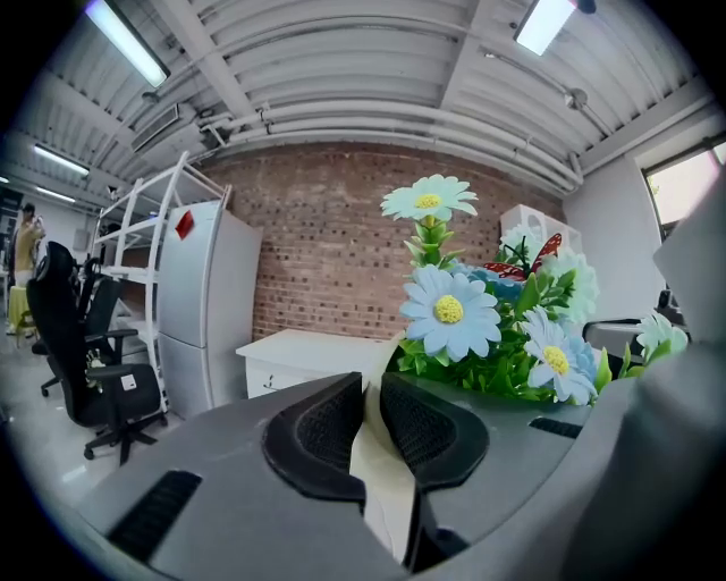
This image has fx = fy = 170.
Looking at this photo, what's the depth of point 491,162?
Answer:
1.3 m.
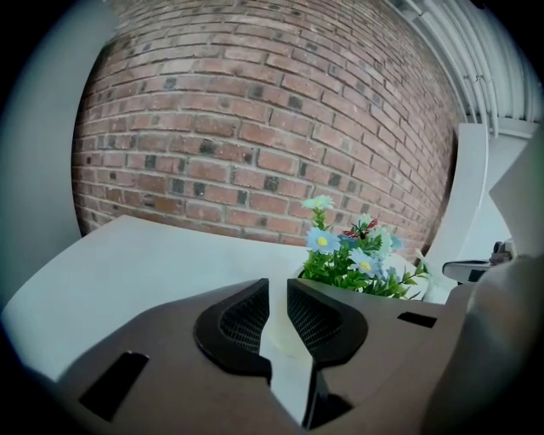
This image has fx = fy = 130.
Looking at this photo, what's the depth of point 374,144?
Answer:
0.4 m.
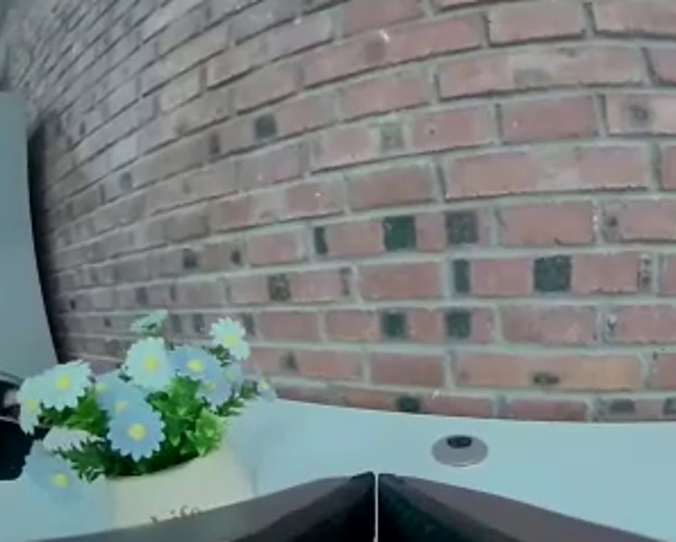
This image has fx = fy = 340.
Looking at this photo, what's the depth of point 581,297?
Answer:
0.3 m.
